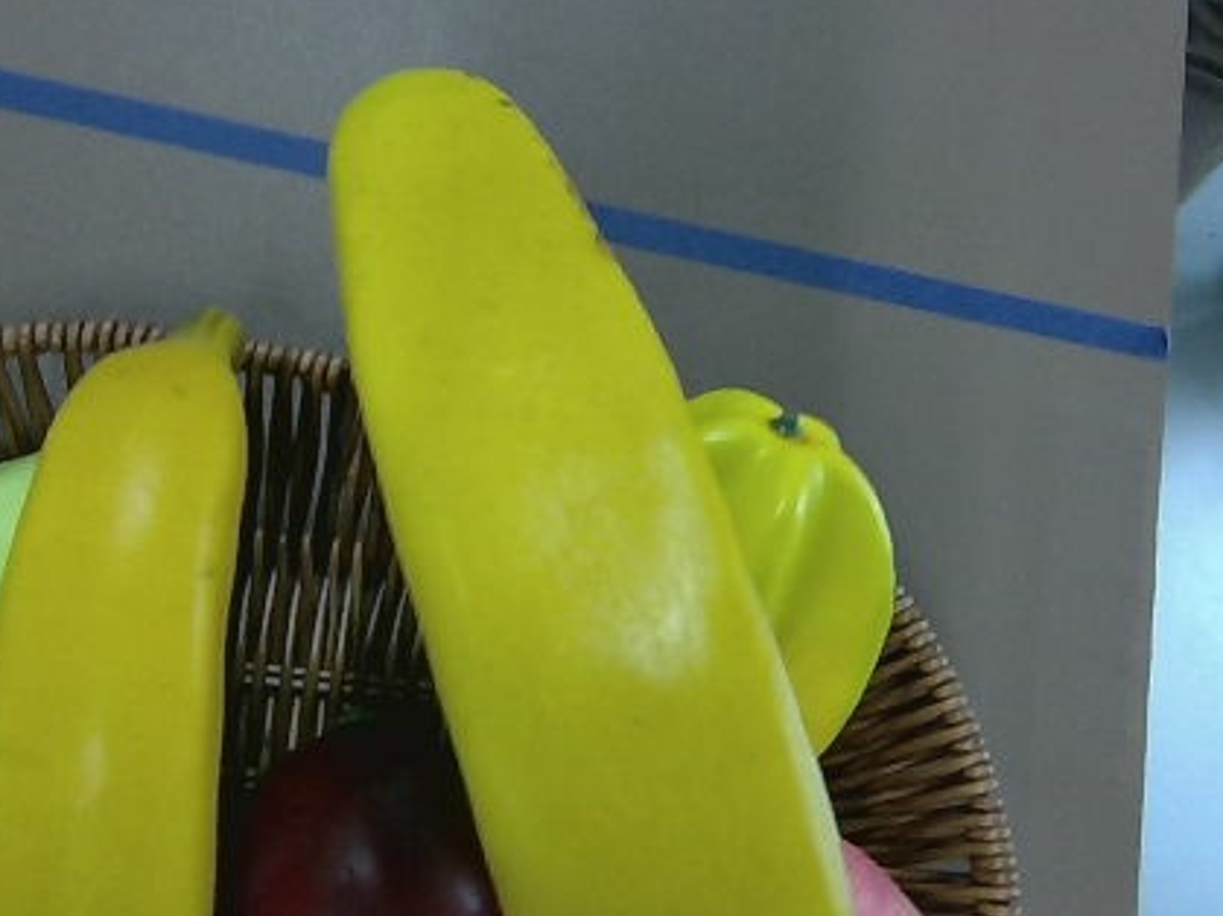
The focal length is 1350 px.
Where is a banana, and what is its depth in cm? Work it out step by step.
Position in the image: (640, 768)
Edges: (431, 658), (744, 566)
Size in the image = sqrt((744 - 431)^2 + (658 - 566)^2) = 326 px
Actual size: about 3.5 cm
Distance from the camera = focal length * actual size / size in the image = 1350 * 3.5 / 326 = 14.5 cm
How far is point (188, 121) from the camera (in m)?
0.344
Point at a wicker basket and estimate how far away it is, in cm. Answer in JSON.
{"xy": [322, 631], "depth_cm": 30.5}
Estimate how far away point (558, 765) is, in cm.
13.5
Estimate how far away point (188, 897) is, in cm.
19.5
